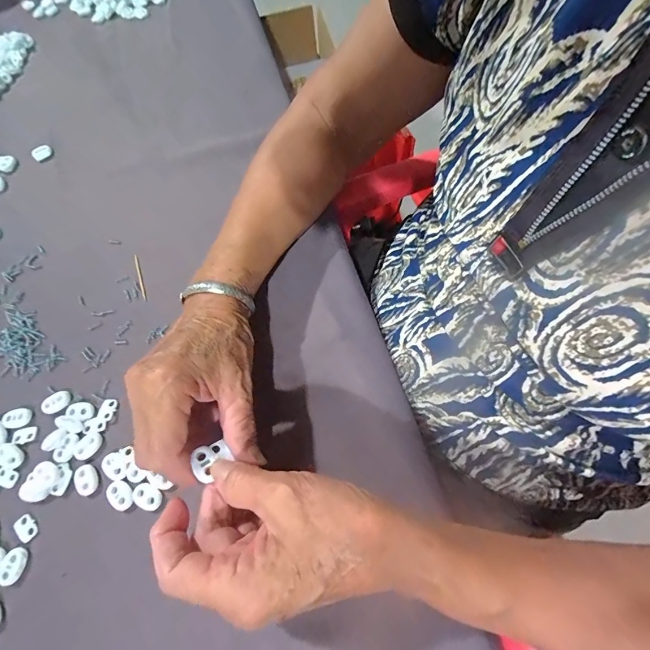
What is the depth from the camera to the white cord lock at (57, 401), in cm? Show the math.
Opposite edges: (41, 411), (70, 393)
Physical size across the line of sight ≈ 2.8 cm
Apparent size = √((70 - 41)² + (411 - 393)²) = 34 px
Focal length ≈ 340 px
Distance = focal length × physical size / apparent size = 340 × 2.8 / 34 = 28.0 cm
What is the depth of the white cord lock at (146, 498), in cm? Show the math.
Opposite edges: (132, 496), (163, 496)
Physical size across the line of sight ≈ 2.3 cm
Apparent size = 163 - 132 = 31 px
Distance = focal length × physical size / apparent size = 340 × 2.3 / 31 = 25.2 cm
